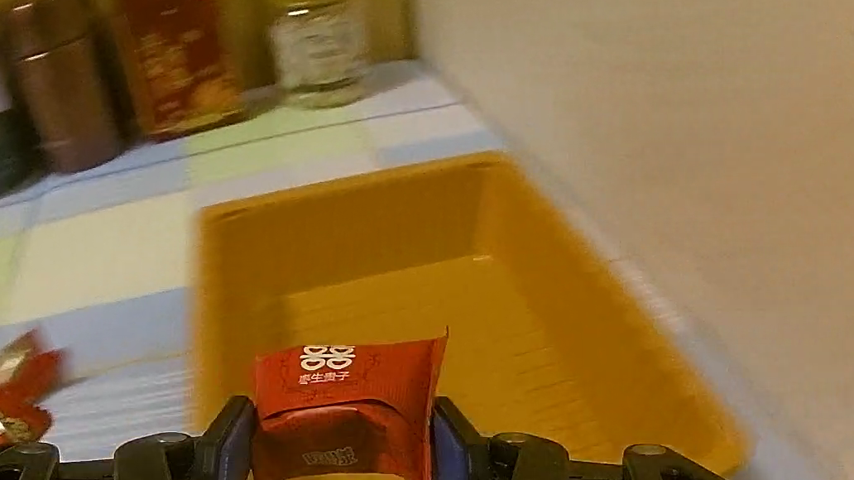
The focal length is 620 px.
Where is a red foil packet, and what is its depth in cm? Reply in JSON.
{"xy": [338, 408], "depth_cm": 12.9}
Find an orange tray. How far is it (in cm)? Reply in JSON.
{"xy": [416, 252], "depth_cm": 40.9}
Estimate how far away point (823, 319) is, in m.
0.232
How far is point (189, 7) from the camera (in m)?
0.566
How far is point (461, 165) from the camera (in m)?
0.390
